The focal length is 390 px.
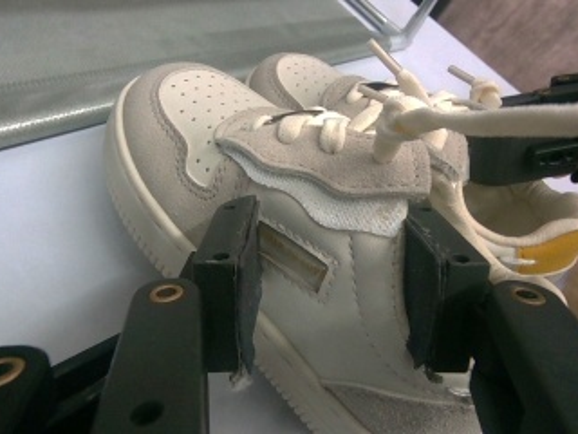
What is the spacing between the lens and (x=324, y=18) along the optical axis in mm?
305

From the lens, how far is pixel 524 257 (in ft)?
0.386

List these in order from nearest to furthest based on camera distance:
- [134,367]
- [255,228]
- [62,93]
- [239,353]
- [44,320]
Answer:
[134,367], [239,353], [255,228], [44,320], [62,93]

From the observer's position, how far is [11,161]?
14.4 cm

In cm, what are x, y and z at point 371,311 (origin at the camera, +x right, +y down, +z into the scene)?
(1.9, 2.2, 9.1)

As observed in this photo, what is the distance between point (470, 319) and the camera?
74 mm

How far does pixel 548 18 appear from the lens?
3.262 feet

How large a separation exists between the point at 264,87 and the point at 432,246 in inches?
5.22

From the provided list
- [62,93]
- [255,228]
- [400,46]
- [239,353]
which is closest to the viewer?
[239,353]

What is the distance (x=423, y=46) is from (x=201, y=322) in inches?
14.58

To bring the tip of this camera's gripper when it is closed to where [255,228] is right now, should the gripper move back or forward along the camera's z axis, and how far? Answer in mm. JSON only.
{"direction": "back", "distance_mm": 18}

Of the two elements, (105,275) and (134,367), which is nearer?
(134,367)

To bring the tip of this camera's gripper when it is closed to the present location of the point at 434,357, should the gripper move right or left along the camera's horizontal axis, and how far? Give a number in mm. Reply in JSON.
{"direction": "right", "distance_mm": 20}

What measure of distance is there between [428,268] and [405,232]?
16 mm

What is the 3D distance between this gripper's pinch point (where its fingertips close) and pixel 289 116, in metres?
0.039

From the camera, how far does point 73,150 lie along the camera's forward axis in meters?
0.157

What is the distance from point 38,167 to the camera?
0.147 meters

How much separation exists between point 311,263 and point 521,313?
46 mm

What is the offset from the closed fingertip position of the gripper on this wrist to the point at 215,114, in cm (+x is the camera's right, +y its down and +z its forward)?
(-3.2, -4.0, 1.1)

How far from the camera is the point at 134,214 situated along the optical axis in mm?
112

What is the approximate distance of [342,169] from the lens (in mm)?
100

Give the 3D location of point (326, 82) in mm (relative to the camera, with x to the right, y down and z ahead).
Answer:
(18, -66, 194)

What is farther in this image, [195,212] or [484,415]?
[195,212]

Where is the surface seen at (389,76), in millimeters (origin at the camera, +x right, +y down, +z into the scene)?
(76, -107, 299)

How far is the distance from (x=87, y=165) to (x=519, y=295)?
0.501 feet

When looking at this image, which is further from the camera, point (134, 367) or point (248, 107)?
point (248, 107)
